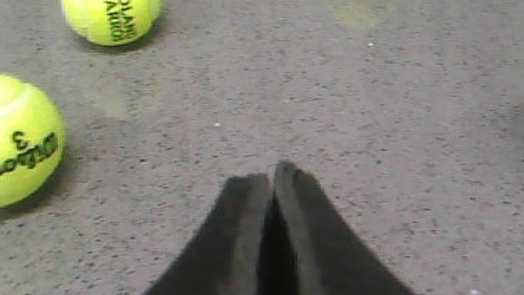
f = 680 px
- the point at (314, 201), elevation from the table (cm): 18
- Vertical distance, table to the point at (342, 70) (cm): 0
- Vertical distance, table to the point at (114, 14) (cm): 4
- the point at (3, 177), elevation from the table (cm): 3
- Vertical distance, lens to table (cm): 25
